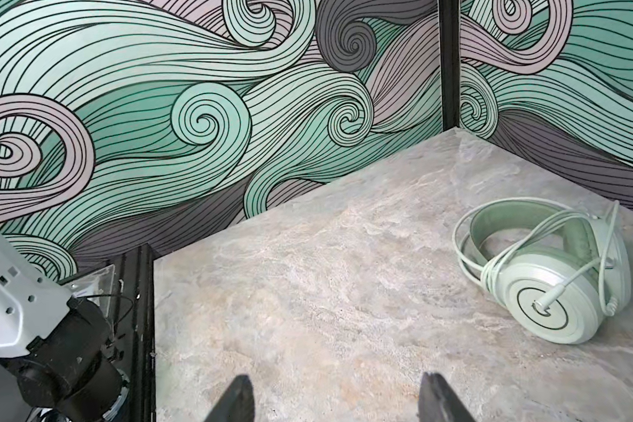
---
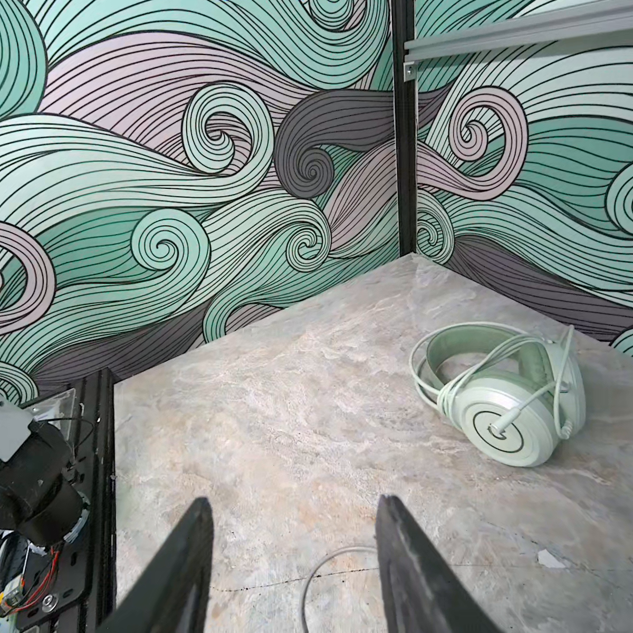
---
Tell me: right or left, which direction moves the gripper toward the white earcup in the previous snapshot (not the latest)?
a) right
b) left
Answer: a
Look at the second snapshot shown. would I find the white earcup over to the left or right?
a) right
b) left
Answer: a
